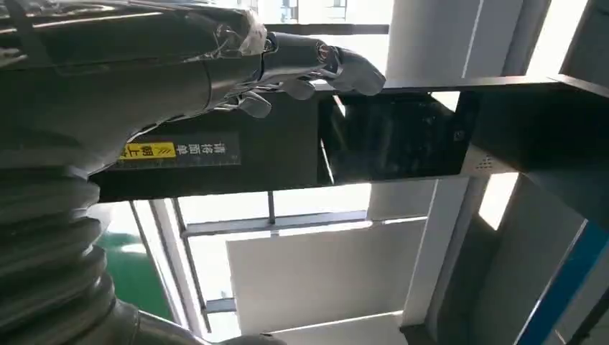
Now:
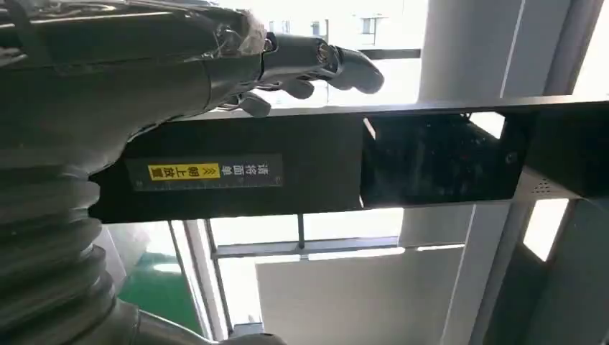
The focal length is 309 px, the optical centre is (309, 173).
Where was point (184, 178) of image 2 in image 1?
[138, 158]
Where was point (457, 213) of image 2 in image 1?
[421, 187]
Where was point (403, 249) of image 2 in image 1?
[371, 223]
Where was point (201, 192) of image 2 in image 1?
[157, 172]
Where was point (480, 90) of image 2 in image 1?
[444, 67]
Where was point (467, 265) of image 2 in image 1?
[428, 236]
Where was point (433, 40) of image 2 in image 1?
[401, 19]
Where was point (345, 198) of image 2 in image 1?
[304, 175]
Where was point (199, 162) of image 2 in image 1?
[152, 140]
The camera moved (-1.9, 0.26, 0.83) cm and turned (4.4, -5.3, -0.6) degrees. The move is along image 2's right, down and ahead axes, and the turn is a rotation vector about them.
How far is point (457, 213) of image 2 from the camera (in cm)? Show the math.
Same point in image 1: (421, 187)
Lens distortion: small
Without the rotation = (421, 187) rotated by (-4.4, 5.3, 0.6) degrees = (455, 213)
Shift in x = 455 - 457 = -2 px, too small to triangulate
Estimated depth ~ 254.2 cm
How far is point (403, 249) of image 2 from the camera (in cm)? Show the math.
Same point in image 1: (371, 223)
Lens distortion: small
Without the rotation = (371, 223) rotated by (-4.4, 5.3, 0.6) degrees = (402, 250)
Shift in x = 402 - 403 = -1 px, too small to triangulate
Estimated depth ~ 266.3 cm
